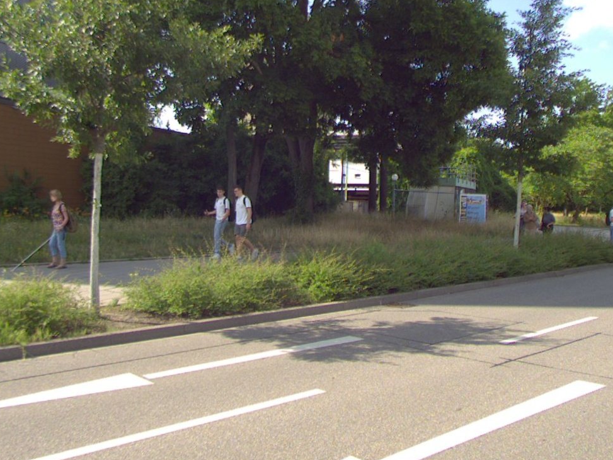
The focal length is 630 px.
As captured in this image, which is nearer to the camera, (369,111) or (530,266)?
(530,266)

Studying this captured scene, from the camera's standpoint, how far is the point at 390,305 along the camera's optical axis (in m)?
10.3

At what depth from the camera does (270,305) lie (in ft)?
30.6

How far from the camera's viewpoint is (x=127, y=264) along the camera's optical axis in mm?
13672

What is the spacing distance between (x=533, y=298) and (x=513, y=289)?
1250 millimetres

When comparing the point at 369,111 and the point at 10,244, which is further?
the point at 369,111

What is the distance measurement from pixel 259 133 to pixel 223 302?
42.4 feet

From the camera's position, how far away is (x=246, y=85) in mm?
17393

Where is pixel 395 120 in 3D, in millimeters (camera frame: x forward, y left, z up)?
(21563, -3080, 3658)

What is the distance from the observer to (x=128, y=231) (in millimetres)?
19025

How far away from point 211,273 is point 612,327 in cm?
581

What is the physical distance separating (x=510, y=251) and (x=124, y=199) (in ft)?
58.1

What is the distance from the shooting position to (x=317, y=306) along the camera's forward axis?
966 cm

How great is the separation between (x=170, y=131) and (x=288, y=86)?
1675 cm

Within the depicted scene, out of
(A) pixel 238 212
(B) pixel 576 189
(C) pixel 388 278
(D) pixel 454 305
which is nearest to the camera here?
(D) pixel 454 305

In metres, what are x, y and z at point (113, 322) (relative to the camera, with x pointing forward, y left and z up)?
(7.83, 2.42, -1.12)

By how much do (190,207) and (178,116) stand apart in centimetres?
1207

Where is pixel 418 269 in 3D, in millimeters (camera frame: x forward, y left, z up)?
(12191, -2166, -737)

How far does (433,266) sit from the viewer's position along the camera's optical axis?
12315 mm

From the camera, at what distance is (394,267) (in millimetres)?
11367

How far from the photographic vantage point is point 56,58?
22.2ft

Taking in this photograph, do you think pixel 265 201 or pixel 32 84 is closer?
pixel 32 84

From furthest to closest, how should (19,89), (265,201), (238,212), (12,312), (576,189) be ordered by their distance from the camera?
(576,189)
(265,201)
(238,212)
(19,89)
(12,312)
